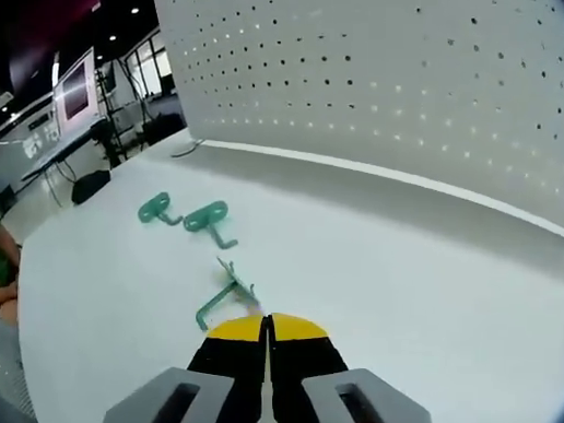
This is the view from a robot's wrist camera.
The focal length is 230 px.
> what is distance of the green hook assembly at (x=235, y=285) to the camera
15.6 centimetres
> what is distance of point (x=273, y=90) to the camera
25.6 centimetres
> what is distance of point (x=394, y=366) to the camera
9.5 centimetres
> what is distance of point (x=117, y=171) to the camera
40.6 centimetres
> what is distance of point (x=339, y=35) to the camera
17.2 centimetres
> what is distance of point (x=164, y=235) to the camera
21.1 centimetres
